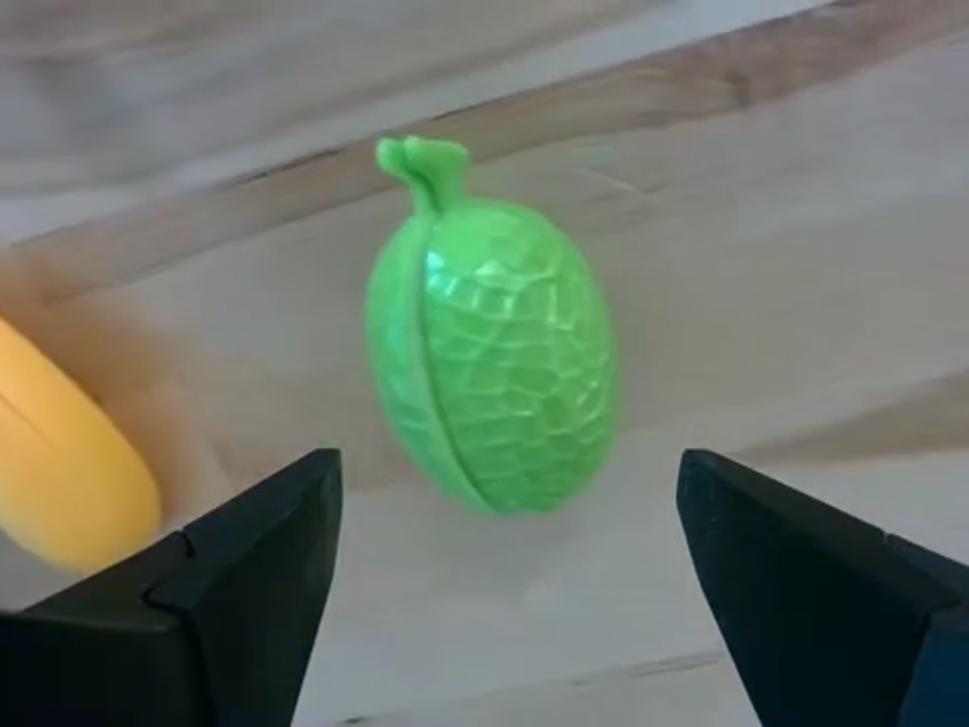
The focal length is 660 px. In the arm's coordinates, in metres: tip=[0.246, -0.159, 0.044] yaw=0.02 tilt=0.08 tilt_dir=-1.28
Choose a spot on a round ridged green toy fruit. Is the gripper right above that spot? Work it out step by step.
Round ridged green toy fruit: at (489, 334)
Spot straight below the gripper: (513, 414)
Offset right in the image ≈ -0.005 m
Offset up in the image ≈ 0.016 m
Image right, in the arm's axes = (cos(yaw), sin(yaw)) = (cos(0.02), sin(0.02)) = (1.000, 0.020)
Image up, in the arm's axes = (-sin(yaw), cos(yaw)) = (-0.020, 1.000)
Move = offset right × image right + offset up × image up = -0.005 × (1.000, 0.020) + 0.016 × (-0.020, 1.000) = (-0.005, 0.016) m
Target = tip + move = (0.246, -0.159) + (-0.005, 0.016) = (0.241, -0.143) m
Distance to move = √((-0.005)² + 0.016²) = 0.017 m
Lined up (within 0.02 m)? 0.017 < 0.02, so yes
